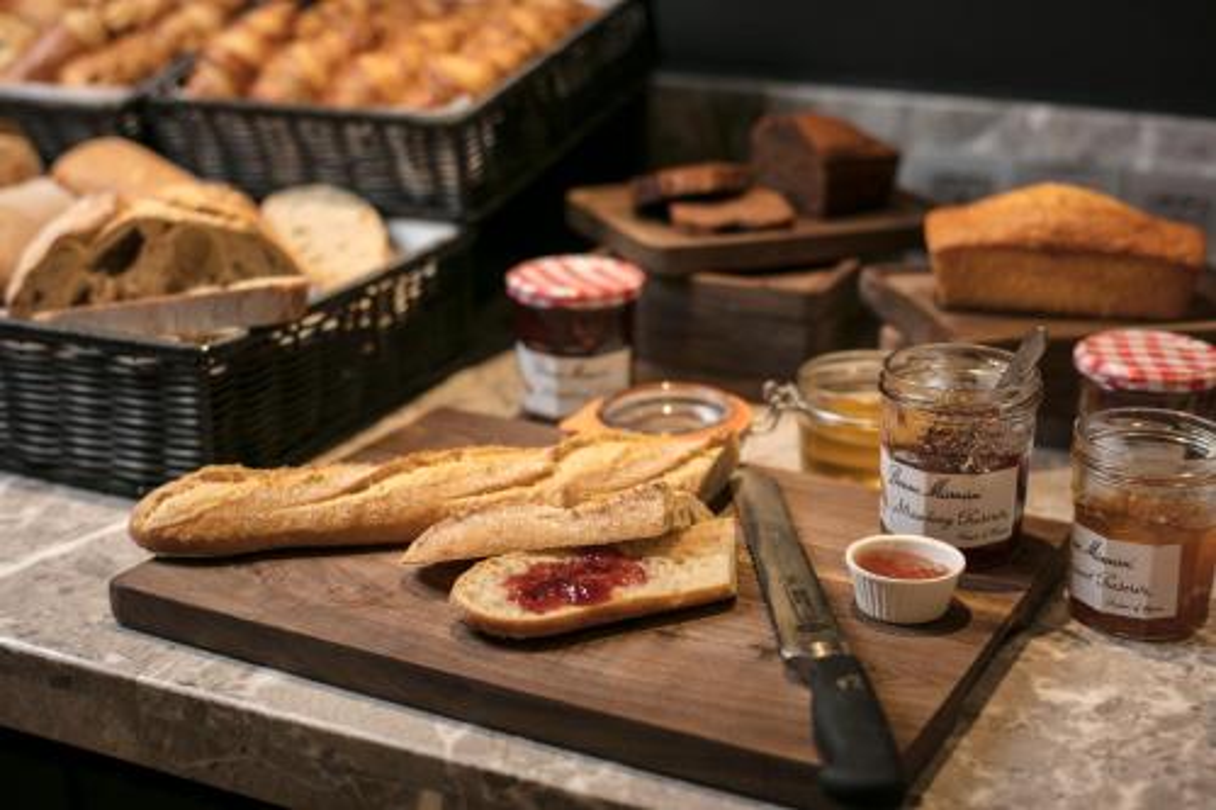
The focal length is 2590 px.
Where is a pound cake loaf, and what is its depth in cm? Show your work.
Pixel: (1064, 256)
Edges: (927, 244), (1202, 266)
Apparent size = √((1202 − 927)² + (266 − 244)²) = 276 px
Actual size ≈ 16.2 cm
Distance from the camera = focal length × actual size / apparent size = 2590 × 16.2 / 276 = 152.0 cm
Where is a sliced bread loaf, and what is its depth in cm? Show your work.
Pixel: (599, 582)
Edges: (456, 604), (735, 560)
Apparent size = √((735 − 456)² + (604 − 560)²) = 282 px
Actual size ≈ 13.6 cm
Distance from the camera = focal length × actual size / apparent size = 2590 × 13.6 / 282 = 124.9 cm
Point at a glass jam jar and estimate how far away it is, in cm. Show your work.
Pixel: (956, 446)
Edges: (947, 344), (969, 565)
Apparent size = √((969 − 947)² + (565 − 344)²) = 222 px
Actual size ≈ 11.0 cm
Distance from the camera = focal length × actual size / apparent size = 2590 × 11.0 / 222 = 128.3 cm
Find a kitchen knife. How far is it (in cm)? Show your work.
Pixel: (818, 653)
Edges: (745, 470), (879, 801)
Apparent size = √((879 − 745)² + (801 − 470)²) = 357 px
Actual size ≈ 16.2 cm
Distance from the camera = focal length × actual size / apparent size = 2590 × 16.2 / 357 = 117.5 cm
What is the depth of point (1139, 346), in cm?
143.0
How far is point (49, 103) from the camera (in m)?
1.73
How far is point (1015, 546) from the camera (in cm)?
131.7
